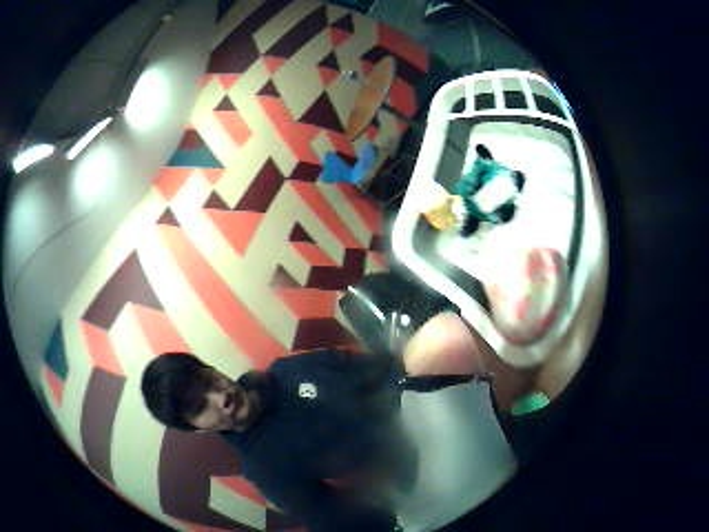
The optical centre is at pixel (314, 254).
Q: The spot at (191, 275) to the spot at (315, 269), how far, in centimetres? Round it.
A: It comes to 104 centimetres.
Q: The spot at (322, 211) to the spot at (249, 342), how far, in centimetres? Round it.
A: It comes to 154 centimetres.
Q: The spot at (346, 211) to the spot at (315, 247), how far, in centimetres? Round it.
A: It comes to 76 centimetres.
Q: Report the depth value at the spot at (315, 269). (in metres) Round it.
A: Depth: 1.58 metres.
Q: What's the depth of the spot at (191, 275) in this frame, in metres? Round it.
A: Its depth is about 1.10 metres.
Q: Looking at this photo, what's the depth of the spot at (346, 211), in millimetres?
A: I'd say 2152 millimetres.
